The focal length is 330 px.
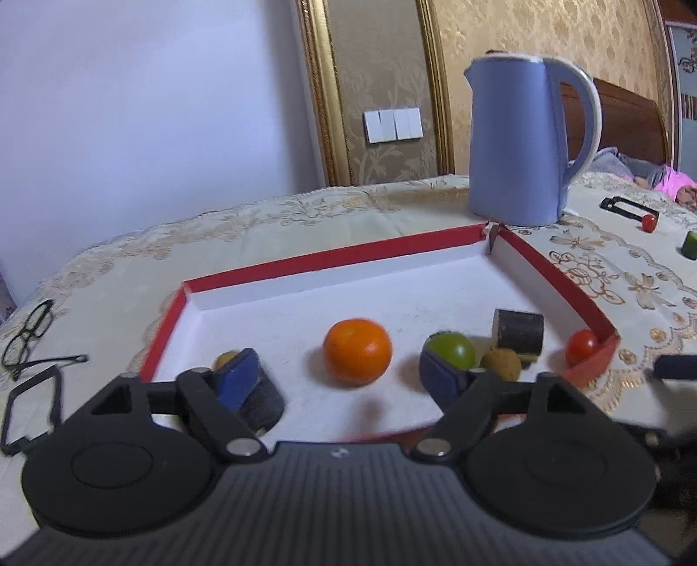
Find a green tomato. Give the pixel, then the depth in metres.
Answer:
[451,348], 0.177 metres

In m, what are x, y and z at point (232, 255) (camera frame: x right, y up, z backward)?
(-0.139, 0.026, -0.407)

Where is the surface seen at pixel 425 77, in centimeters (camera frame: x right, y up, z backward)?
(24.8, 56.9, -78.7)

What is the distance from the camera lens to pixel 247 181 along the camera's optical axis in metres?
0.864

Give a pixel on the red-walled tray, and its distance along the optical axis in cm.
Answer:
[549,266], 22.7 cm

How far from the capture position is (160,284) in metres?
0.369

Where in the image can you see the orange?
[357,351]

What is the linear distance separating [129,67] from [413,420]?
101.2 cm

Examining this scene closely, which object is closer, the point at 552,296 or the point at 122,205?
the point at 552,296

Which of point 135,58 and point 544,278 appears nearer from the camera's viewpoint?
point 544,278

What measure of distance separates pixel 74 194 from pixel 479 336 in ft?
3.437

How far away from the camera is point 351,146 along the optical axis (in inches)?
32.37

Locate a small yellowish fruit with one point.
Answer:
(225,359)

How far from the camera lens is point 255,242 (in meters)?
0.434

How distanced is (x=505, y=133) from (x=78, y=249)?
1.107 m

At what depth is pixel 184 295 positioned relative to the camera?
27.8 centimetres

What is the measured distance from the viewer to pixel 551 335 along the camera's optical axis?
203mm

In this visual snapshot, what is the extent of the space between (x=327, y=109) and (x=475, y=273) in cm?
64.3

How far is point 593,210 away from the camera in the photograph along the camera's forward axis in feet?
1.316

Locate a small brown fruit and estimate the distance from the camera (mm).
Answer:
(501,364), 165 mm

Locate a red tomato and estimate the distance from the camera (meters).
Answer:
(582, 346), 0.162 meters

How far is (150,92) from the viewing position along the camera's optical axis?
0.674 metres
